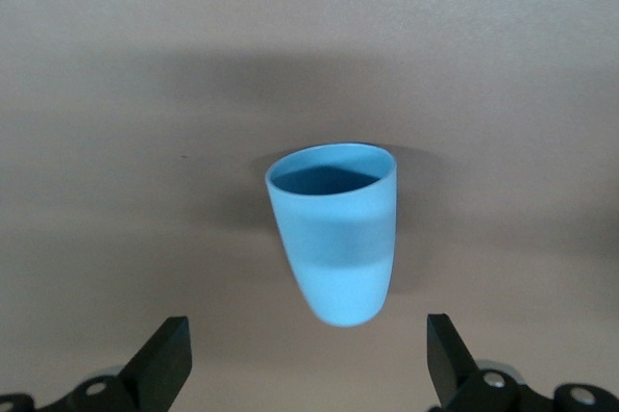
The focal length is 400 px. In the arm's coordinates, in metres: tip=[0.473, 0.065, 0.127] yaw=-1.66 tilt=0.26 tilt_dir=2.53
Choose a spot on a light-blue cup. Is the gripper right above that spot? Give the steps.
Light-blue cup: pixel (327, 258)
Going straight down, the gripper lands at: (333, 236)
Gap right in the image ≈ -0.004 m
Gap up in the image ≈ -0.015 m
Image right, in the arm's axes = (cos(yaw), sin(yaw)) = (cos(-1.66), sin(-1.66)) = (-0.089, -0.996)
Image up, in the arm's axes = (-sin(yaw), cos(yaw)) = (0.996, -0.089)
Move = gap right · image right + gap up · image up = -0.004 · (-0.089, -0.996) + (-0.015) · (0.996, -0.089) = (-0.015, 0.005) m
Goal = tip + move = (0.473, 0.065) + (-0.015, 0.005) = (0.458, 0.070) m
Length of the move = √((-0.015)² + 0.005²) = 0.016 m
Lined up (within 0.02 m)? 0.016 < 0.02, so yes
